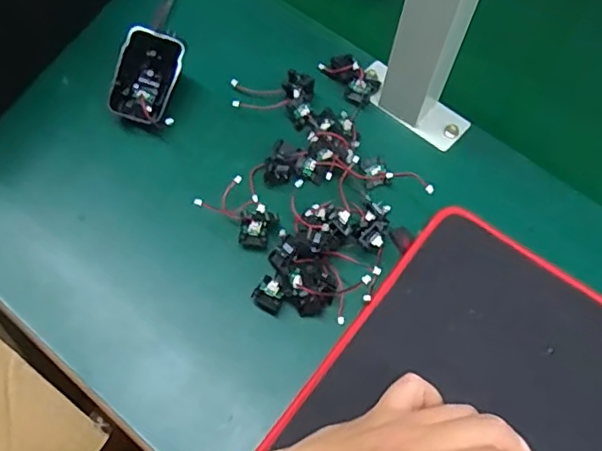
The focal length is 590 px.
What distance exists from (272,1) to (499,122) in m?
0.241

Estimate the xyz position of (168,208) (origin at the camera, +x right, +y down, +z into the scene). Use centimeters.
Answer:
(-10.0, -1.2, 44.4)

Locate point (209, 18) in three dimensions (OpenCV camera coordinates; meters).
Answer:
(-0.080, -0.181, 0.515)

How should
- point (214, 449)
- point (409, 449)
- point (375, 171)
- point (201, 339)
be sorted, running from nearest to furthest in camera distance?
point (409, 449), point (214, 449), point (201, 339), point (375, 171)

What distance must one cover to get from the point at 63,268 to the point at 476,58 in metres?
0.416

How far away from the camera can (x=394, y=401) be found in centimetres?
35.6

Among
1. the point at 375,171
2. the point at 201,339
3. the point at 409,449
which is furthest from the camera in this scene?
the point at 375,171

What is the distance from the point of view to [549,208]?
46.4 cm

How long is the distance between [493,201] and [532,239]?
0.042 meters

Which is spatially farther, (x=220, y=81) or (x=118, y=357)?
(x=220, y=81)

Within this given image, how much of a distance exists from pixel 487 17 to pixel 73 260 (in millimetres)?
434

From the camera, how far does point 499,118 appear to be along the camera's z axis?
1.849ft

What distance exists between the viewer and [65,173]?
0.452 metres

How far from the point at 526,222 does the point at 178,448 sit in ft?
0.985

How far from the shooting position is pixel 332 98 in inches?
19.28

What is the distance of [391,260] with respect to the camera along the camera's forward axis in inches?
16.70

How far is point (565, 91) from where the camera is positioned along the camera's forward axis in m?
0.559

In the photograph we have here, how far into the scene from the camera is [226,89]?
0.482 m

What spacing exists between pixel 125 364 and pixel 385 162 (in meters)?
0.239

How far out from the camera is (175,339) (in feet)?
1.316

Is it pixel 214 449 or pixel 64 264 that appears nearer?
pixel 214 449

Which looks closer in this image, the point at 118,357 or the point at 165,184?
the point at 118,357

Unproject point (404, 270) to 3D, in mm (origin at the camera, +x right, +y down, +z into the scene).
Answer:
(74, 32, 421)
